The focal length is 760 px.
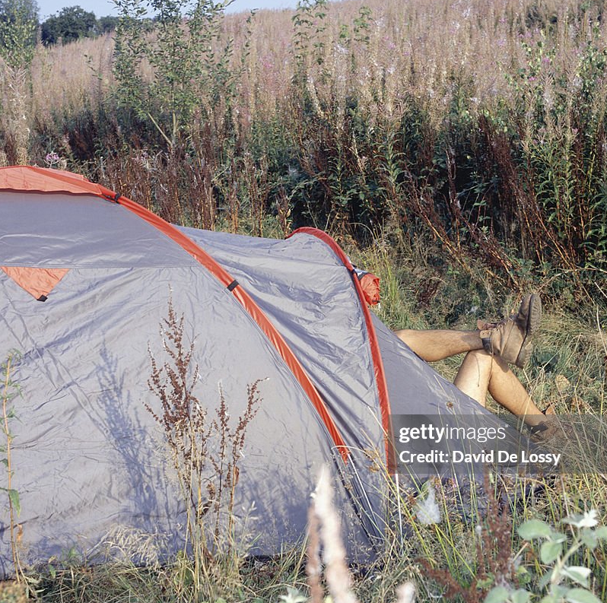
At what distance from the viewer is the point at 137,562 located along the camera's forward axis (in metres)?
2.71

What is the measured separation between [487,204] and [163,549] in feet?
12.3

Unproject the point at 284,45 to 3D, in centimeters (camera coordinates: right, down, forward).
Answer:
(-27, -379, 1124)

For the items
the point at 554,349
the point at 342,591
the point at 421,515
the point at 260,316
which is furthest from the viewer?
the point at 554,349

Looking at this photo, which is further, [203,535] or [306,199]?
[306,199]

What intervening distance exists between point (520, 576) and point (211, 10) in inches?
256

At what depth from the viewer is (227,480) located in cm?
250

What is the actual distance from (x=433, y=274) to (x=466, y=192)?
69cm

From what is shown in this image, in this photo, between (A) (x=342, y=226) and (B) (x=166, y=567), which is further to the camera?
(A) (x=342, y=226)

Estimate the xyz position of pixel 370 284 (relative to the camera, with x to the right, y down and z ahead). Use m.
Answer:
(0.31, -0.08, 3.52)

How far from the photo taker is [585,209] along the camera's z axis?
4.85 m

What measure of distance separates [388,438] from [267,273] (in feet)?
3.06

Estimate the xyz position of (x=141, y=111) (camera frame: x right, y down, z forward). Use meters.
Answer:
(-1.61, -1.89, 7.58)

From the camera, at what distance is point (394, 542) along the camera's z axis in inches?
100.0

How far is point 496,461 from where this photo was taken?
3.01 meters

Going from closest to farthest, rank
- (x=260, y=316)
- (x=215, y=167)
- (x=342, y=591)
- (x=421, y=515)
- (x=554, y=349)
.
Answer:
(x=342, y=591), (x=421, y=515), (x=260, y=316), (x=554, y=349), (x=215, y=167)

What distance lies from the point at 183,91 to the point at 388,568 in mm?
5842

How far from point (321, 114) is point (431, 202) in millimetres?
1323

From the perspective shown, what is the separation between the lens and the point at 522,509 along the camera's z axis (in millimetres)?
2730

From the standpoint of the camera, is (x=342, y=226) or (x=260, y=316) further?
(x=342, y=226)

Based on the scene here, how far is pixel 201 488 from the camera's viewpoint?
2.78m

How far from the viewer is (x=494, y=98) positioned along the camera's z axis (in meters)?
5.78

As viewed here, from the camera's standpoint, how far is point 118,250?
304 cm
